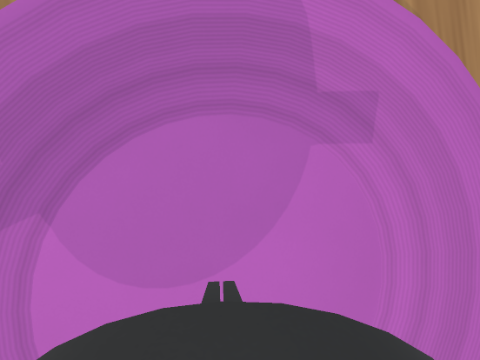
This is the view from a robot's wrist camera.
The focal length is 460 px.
Shift the hand to face the plate at (219, 157): how much over and up or down? I need it in metres. Number only. Use signs: + is right and up.
Answer:
(+0.000, +0.030)
Compute the left/right, up/down and forward/back components of the move to the spot at (66, 258), in the hand frame. I need it in metres. Number only. Positive means right and up and forward.
Answer:
(-0.044, +0.005, +0.008)
how far left-right is the spot at (346, 157) relative to the hand
I need it in metres. Number only. Positive means right.
Answer:
+0.041
Tool tip moves 0.04m along its heading. Still short of the plate at (219, 157) afterwards? (yes/no)
Answer:
no
Tell me the distance from the viewpoint to the spot at (119, 129). I need it in metres. Number only.
Answer:
0.129
How far should the end effector advance along its axis to be level with the spot at (346, 157)? I need it in metres. Number only.
Answer:
0.031
In the gripper's frame of reference, is the spot at (346, 157) up or down from the jaws' axis, and how much? I need it in metres. Number only. Count up as positive.
Answer:
+0.027
How far is the spot at (119, 129) laterally from where the fingertips are? I need it in metres. Number only. Positive means right.
Answer:
-0.028
